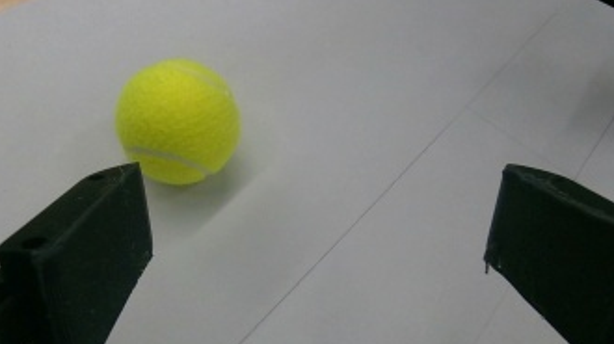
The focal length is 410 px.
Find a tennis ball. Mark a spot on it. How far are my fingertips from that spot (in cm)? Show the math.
Where the fingertips would meet: at (311, 202), depth ≈ 10.8 cm
Tennis ball: at (177, 112), depth ≈ 19.3 cm
Ahead = object depth - fingertip depth = 19.3 - 10.8 = 8.5 cm
Right of the fingertips ≈ -6.1 cm
Down from the fingertips ≈ -4.7 cm
Distance = √(ahead² + right² + down²) = √(8.5² + (-6.1)² + (-4.7)²) = 11.5 cm
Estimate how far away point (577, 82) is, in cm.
34.6
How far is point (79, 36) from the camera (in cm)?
29.0
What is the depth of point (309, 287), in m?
0.221
